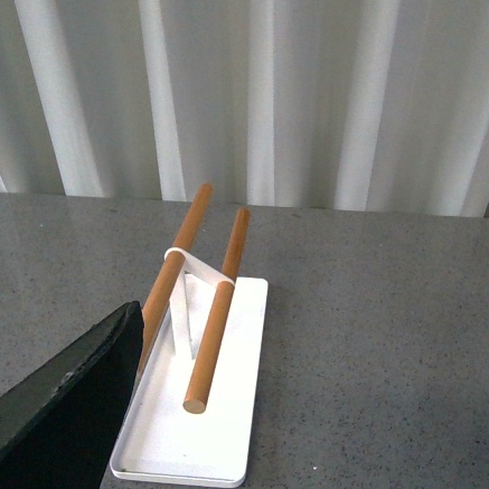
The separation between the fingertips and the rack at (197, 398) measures 20.5 cm.
